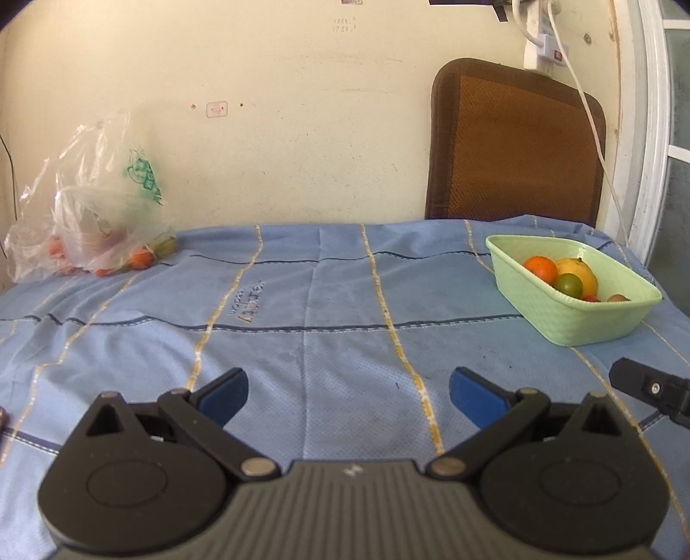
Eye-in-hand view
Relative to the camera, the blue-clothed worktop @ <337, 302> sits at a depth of 303 millimetres.
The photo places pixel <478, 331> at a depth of 262 millimetres.
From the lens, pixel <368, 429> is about 175 millimetres away.
